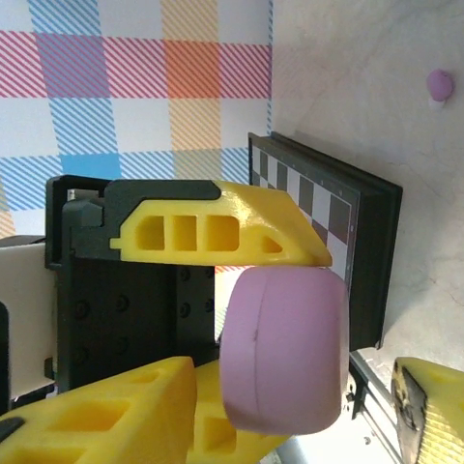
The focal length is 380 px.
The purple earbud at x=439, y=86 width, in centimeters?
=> Around 2 centimeters across.
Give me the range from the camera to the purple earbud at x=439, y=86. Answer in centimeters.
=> It's roughly 27 centimeters from the lens.
